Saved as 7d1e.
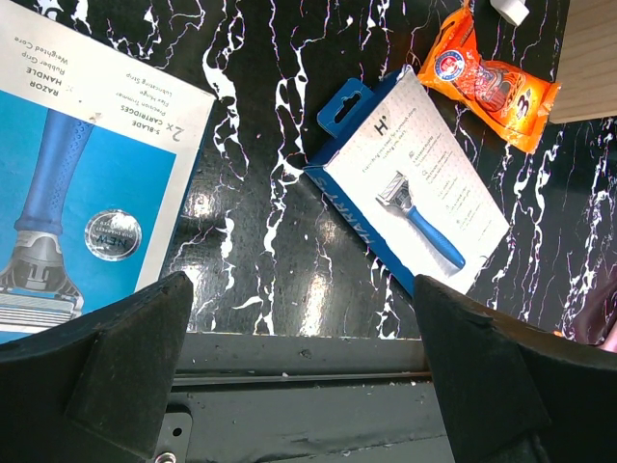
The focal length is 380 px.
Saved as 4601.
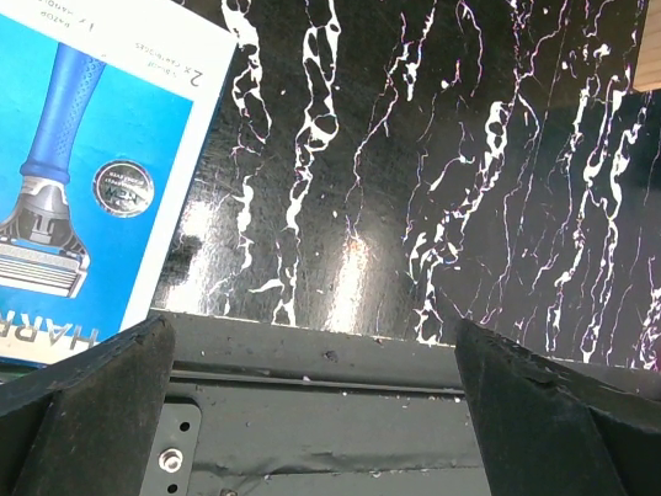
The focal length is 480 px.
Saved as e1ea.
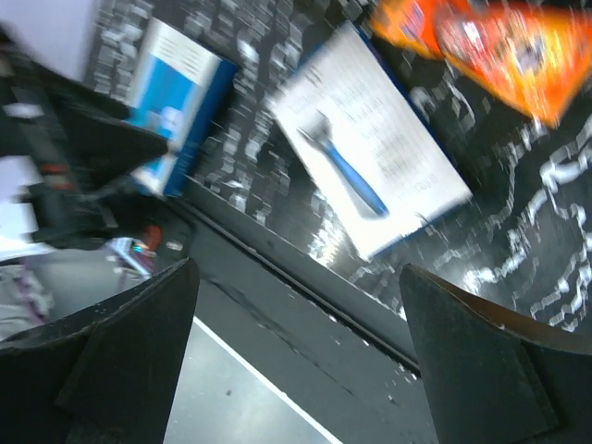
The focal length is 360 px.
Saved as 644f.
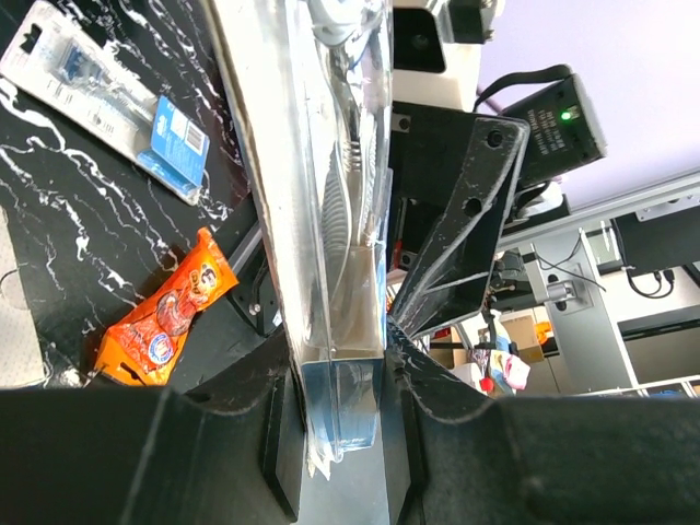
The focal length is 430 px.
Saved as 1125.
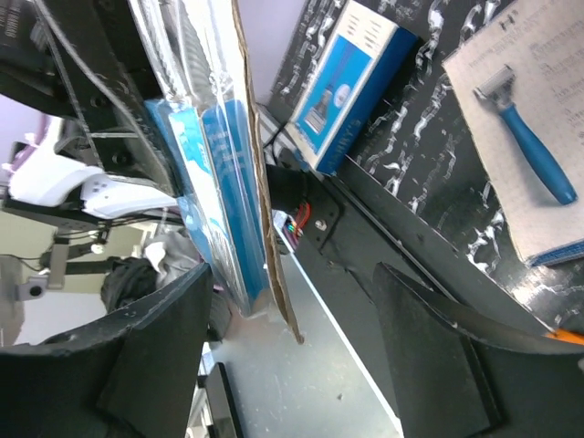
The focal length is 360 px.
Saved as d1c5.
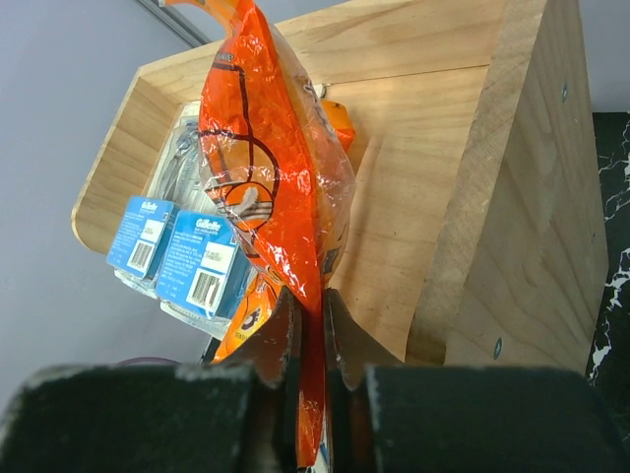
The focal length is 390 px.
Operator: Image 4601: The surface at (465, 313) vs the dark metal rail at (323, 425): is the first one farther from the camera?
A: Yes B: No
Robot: A
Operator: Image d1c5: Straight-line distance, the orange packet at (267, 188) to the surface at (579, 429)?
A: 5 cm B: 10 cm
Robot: B
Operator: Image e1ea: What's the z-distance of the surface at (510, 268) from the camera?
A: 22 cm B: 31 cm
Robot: B
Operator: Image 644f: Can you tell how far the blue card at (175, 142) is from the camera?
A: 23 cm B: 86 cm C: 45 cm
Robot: C
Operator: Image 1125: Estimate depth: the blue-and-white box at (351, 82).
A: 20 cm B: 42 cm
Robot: B
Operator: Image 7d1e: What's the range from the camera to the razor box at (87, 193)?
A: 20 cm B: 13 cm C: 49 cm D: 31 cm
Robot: A
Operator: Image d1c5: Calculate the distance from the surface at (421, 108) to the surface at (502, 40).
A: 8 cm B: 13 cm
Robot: A
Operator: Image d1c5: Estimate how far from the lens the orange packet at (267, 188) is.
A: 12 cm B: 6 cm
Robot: A
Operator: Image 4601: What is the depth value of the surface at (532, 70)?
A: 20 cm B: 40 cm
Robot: B
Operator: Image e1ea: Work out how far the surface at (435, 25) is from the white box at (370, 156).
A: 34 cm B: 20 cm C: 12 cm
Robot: C
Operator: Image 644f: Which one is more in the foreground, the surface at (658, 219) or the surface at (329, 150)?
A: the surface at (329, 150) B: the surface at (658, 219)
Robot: A
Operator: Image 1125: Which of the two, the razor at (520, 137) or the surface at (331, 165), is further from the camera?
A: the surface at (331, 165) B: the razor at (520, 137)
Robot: A
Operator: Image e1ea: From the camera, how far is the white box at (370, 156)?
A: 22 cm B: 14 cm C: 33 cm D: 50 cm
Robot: C
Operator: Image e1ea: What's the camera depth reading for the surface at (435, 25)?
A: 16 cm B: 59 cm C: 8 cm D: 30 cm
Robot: D
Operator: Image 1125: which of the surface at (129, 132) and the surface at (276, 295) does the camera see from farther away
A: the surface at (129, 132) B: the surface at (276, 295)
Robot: A
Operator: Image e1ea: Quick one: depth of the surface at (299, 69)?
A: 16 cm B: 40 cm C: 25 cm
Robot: B
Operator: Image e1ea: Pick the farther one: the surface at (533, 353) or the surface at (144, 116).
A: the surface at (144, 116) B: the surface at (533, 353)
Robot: A
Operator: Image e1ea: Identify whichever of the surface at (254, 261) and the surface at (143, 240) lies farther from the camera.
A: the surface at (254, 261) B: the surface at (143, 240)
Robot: B
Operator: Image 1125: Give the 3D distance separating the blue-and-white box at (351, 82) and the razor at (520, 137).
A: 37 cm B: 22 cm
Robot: B
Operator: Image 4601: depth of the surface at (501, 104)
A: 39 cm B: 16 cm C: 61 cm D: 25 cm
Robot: A
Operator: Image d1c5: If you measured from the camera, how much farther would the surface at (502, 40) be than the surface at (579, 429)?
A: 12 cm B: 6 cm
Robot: A
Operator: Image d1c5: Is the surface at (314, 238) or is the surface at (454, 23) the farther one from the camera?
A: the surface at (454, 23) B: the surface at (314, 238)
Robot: A
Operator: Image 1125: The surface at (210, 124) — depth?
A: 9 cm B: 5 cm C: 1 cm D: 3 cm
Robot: A
